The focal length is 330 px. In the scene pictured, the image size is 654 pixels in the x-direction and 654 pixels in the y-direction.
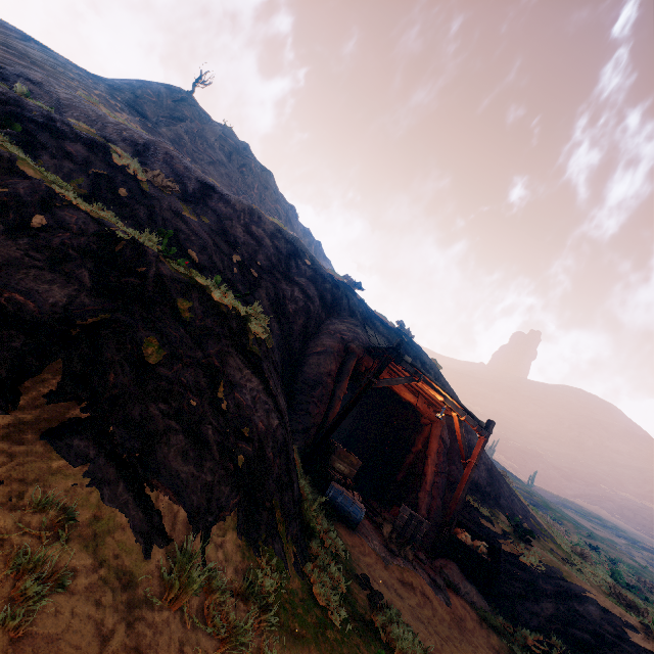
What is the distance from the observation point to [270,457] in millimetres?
4574

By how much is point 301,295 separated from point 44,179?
26.1ft

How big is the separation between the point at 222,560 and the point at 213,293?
4285 millimetres

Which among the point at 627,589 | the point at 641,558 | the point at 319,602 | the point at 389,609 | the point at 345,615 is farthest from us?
the point at 641,558

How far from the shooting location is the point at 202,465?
11.7ft

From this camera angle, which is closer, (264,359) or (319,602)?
(319,602)

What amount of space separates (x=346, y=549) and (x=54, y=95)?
18957mm

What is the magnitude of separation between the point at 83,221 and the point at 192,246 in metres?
4.00

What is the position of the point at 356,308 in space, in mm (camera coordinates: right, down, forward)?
(1366, -887, 15336)

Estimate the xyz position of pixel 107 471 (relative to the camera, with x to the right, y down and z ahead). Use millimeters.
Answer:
(-1917, 1264, 2859)

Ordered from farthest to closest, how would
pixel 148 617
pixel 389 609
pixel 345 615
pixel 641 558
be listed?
1. pixel 641 558
2. pixel 389 609
3. pixel 345 615
4. pixel 148 617

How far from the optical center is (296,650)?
297 centimetres

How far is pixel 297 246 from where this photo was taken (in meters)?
15.6

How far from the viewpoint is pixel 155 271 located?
5.49 meters

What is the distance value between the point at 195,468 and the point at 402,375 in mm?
9956

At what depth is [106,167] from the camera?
9.38 m

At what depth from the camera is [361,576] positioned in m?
5.77

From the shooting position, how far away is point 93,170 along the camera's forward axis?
8.81m

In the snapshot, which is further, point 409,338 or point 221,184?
point 221,184

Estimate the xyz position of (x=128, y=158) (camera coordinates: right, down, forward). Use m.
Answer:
(-6.63, -5.61, 10.91)

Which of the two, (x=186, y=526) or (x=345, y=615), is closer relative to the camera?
(x=186, y=526)

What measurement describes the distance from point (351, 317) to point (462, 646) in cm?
1069

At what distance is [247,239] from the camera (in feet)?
43.7
